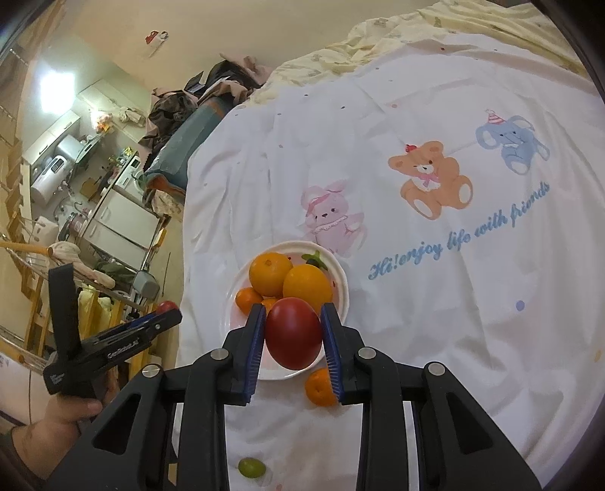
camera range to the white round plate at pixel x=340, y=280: 0.274 m
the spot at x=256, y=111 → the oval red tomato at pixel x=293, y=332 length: 0.763 m
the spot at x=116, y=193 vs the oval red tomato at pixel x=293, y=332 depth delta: 1.943 m
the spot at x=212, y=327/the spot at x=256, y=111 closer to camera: The spot at x=212, y=327
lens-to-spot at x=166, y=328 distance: 0.217 m
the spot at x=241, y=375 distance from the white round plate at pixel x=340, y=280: 0.218 m
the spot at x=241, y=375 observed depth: 0.069 m
